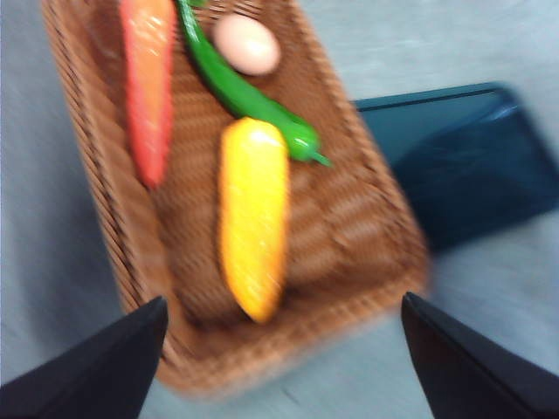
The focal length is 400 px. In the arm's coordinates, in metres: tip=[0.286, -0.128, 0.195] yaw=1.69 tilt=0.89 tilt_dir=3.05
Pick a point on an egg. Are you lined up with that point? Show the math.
Egg: pixel (246, 44)
Where the gripper would land if lowered straight down: (237, 358)
Error right in the picture: about -0.006 m (as if seen from straight overhead; perspective puts the point's pixel right of the landing spot)
Error up in the picture: about 0.249 m
Picture right, in the arm's axes = (cos(yaw), sin(yaw)) = (cos(1.69), sin(1.69)) = (-0.119, 0.993)
Picture up, in the arm's axes = (-sin(yaw), cos(yaw)) = (-0.993, -0.119)
Move = error right * picture right + error up * picture up = -0.006 * (-0.119, 0.993) + 0.249 * (-0.993, -0.119) = (-0.247, -0.036) m
New position = tip + move = (0.286, -0.128) + (-0.247, -0.036) = (0.039, -0.164) m
Distance to move = sqrt((-0.247)^2 + (-0.036)^2) = 0.250 m
Lined up (within 0.02 m)? 0.250 >= 0.02, so no
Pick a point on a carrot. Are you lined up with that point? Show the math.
Carrot: pixel (147, 83)
Where the gripper would land if lowered straight down: (237, 358)
Error right in the picture: about -0.075 m
Error up in the picture: about 0.179 m
Picture right, in the arm's axes = (cos(yaw), sin(yaw)) = (cos(1.69), sin(1.69)) = (-0.119, 0.993)
Picture up, in the arm's axes = (-sin(yaw), cos(yaw)) = (-0.993, -0.119)
Move = error right * picture right + error up * picture up = -0.075 * (-0.119, 0.993) + 0.179 * (-0.993, -0.119) = (-0.169, -0.096) m
New position = tip + move = (0.286, -0.128) + (-0.169, -0.096) = (0.117, -0.224) m
Distance to move = sqrt((-0.169)^2 + (-0.096)^2) = 0.194 m
Lined up (within 0.02 m)? 0.194 >= 0.02, so no
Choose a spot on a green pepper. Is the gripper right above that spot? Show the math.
Green pepper: pixel (249, 97)
Where the gripper would land if lowered straight down: (237, 358)
Error right in the picture: about 0.000 m
Error up in the picture: about 0.202 m
Picture right, in the arm's axes = (cos(yaw), sin(yaw)) = (cos(1.69), sin(1.69)) = (-0.119, 0.993)
Picture up, in the arm's axes = (-sin(yaw), cos(yaw)) = (-0.993, -0.119)
Move = error right * picture right + error up * picture up = 0.000 * (-0.119, 0.993) + 0.202 * (-0.993, -0.119) = (-0.201, -0.024) m
New position = tip + move = (0.286, -0.128) + (-0.201, -0.024) = (0.085, -0.152) m
Distance to move = sqrt((-0.201)^2 + (-0.024)^2) = 0.202 m
Lined up (within 0.02 m)? 0.202 >= 0.02, so no
